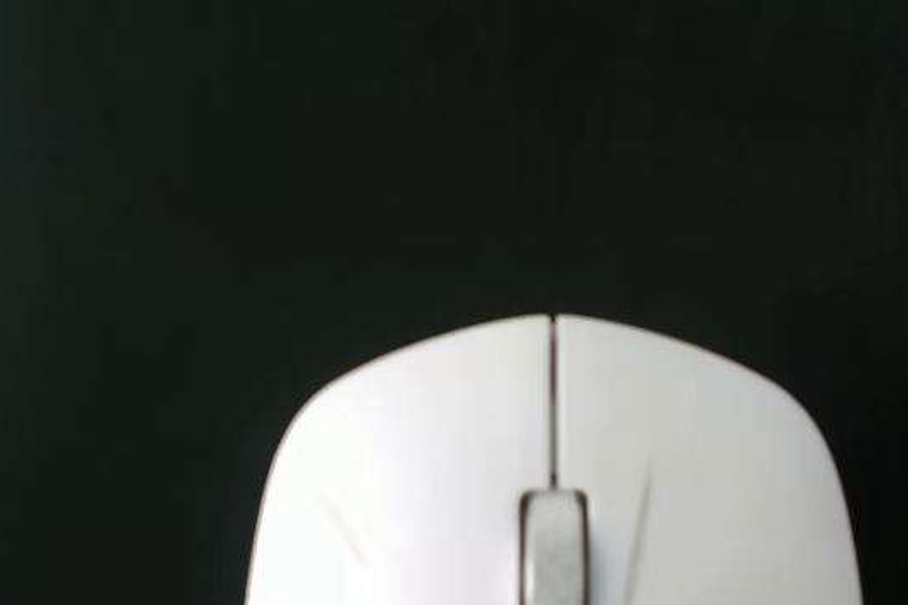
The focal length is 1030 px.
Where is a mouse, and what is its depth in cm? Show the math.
Position in the image: (555, 565)
Edge pixels: (251, 562), (856, 562)
Span in the image = 856 − 251 = 605 px
Physical span ≈ 5.7 cm
Depth = focal length × physical span / span in the image = 1030 × 5.7 / 605 = 9.7 cm
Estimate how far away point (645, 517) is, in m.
0.094
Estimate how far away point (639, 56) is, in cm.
14.1
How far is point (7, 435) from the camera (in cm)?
15.6
